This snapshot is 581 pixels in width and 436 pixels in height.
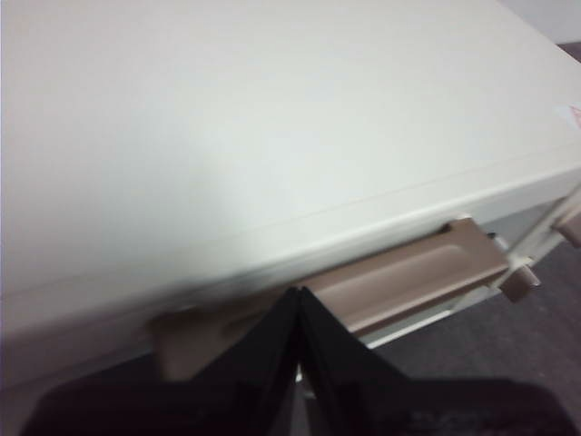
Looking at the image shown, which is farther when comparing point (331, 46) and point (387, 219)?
point (331, 46)

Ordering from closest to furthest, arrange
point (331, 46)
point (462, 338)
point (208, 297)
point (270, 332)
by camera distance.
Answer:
point (270, 332) < point (208, 297) < point (331, 46) < point (462, 338)

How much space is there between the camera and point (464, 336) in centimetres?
35.4

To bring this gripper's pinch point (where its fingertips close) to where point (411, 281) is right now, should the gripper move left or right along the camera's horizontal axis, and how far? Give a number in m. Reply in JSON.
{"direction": "right", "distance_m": 0.039}

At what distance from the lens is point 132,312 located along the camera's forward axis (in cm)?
11.7

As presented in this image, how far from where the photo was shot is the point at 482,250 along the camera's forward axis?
0.527 ft

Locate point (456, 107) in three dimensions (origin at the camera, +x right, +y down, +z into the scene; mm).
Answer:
(74, -52, 194)

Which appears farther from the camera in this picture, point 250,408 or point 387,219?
point 387,219

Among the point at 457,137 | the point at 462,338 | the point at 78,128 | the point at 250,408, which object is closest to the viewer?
the point at 250,408

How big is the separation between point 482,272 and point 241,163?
9.8 cm

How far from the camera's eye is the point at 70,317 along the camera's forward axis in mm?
109

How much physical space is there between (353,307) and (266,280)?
0.030 meters

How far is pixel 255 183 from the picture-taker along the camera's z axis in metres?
0.145

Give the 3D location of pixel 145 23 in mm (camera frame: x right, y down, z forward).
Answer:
(-72, -93, 198)

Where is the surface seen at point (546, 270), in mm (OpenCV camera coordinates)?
(250, 52, 416)

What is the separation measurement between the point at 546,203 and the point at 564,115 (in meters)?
0.044

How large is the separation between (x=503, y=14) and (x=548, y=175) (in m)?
0.152

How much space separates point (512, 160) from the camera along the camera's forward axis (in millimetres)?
176

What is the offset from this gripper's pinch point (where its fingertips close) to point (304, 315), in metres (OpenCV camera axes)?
(0.001, -0.004, -0.014)

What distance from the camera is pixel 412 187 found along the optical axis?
0.157 m

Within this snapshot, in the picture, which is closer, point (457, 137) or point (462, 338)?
point (457, 137)

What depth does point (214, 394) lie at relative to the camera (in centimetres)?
5.5

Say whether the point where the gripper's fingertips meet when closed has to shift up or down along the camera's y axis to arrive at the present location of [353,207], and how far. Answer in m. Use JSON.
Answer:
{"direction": "up", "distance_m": 0.034}

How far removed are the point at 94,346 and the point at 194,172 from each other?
0.063 metres

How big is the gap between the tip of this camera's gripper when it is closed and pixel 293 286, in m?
0.012

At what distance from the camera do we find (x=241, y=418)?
0.061 m

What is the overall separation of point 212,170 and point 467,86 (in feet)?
0.458
